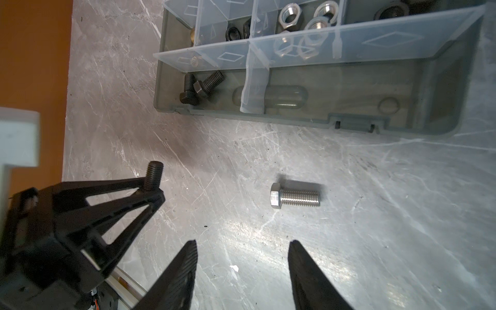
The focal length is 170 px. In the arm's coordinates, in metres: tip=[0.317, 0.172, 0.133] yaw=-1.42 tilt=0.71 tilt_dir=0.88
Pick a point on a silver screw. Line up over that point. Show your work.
Silver screw: at (307, 198)
Spot straight below the gripper: (289, 205)
Error right in the picture: about 0.018 m
Error up in the picture: about 0.008 m
Picture right, in the arm's axes = (cos(yaw), sin(yaw)) = (cos(-1.42), sin(-1.42)) = (0.150, -0.989)
Picture up, in the arm's axes = (-sin(yaw), cos(yaw)) = (0.989, 0.150)
Move = error right * picture right + error up * picture up = 0.018 * (0.150, -0.989) + 0.008 * (0.989, 0.150) = (0.011, -0.017) m
Goal = tip + move = (0.317, 0.172) + (0.011, -0.017) = (0.328, 0.155) m
Length of the move = sqrt(0.011^2 + (-0.017)^2) = 0.02025 m
Lined up to begin with (within 0.02 m)? 0.02025 >= 0.02, so no
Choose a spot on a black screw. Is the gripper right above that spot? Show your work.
Black screw: at (155, 166)
Spot straight below the gripper: (289, 205)
Error right in the picture: about -0.123 m
Error up in the picture: about 0.039 m
Picture right, in the arm's axes = (cos(yaw), sin(yaw)) = (cos(-1.42), sin(-1.42)) = (0.150, -0.989)
Picture up, in the arm's axes = (-sin(yaw), cos(yaw)) = (0.989, 0.150)
Move = error right * picture right + error up * picture up = -0.123 * (0.150, -0.989) + 0.039 * (0.989, 0.150) = (0.020, 0.127) m
Goal = tip + move = (0.317, 0.172) + (0.020, 0.127) = (0.337, 0.299) m
Length of the move = sqrt(0.020^2 + 0.127^2) = 0.129 m
Lined up (within 0.02 m)? 0.129 >= 0.02, so no
